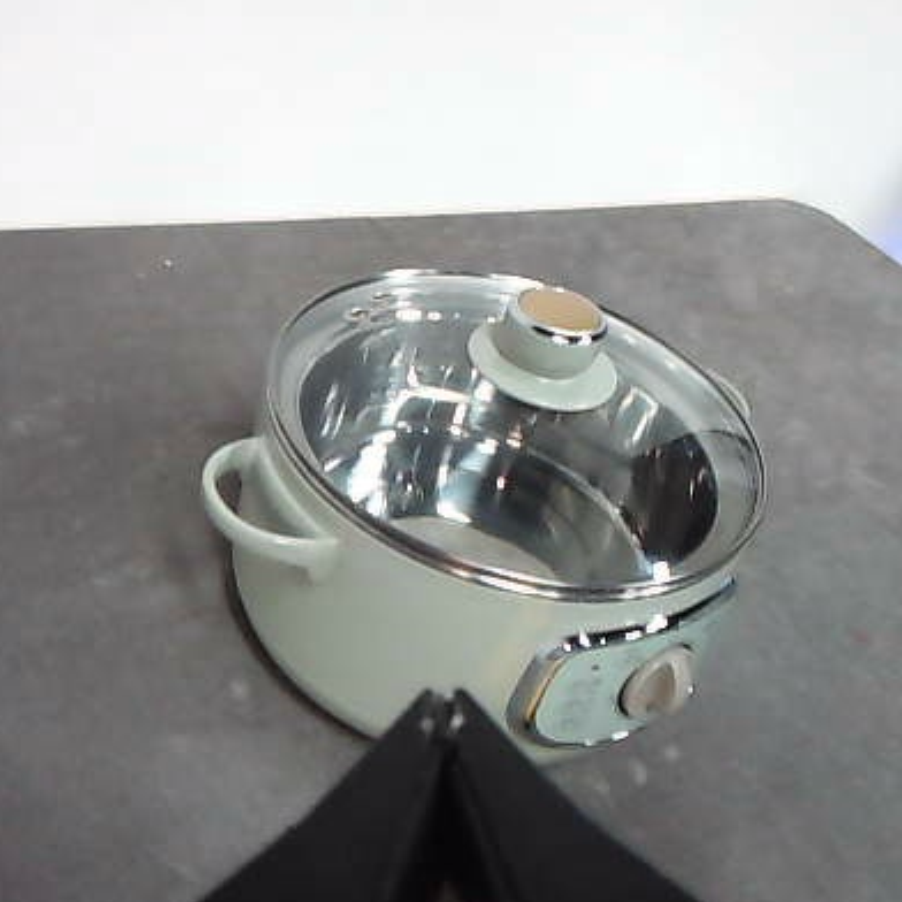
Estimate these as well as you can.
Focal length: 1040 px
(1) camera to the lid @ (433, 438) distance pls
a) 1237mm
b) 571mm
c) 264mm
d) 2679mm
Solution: b
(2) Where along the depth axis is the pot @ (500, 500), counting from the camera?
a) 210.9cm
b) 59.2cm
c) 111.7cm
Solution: b
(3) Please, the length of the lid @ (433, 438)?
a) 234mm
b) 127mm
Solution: a
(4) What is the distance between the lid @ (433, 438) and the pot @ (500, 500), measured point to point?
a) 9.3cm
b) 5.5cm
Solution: b
